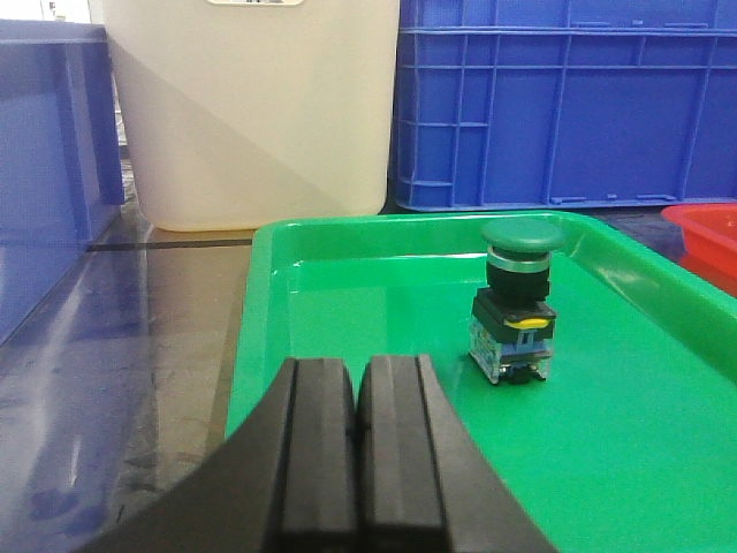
Operator: Which lies at a shorter distance from the camera: the spot at pixel (592, 508) or the spot at pixel (422, 161)?
Robot: the spot at pixel (592, 508)
Operator: Give the depth of the spot at pixel (321, 517) relative to the camera. (in centimetres)
Robot: 6.9 cm
Operator: From the camera, how far is the spot at pixel (637, 333) (centimetres)?
Robot: 32.5 cm
